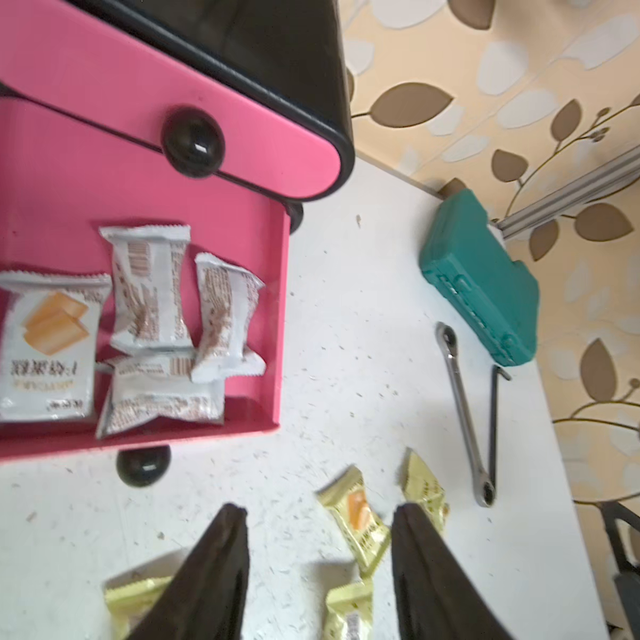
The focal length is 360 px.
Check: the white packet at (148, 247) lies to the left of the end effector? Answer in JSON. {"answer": true}
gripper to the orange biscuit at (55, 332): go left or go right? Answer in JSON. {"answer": "left"}
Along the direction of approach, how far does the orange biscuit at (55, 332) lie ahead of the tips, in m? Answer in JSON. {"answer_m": 0.110}
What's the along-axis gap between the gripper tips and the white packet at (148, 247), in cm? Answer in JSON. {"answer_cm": 15.8}
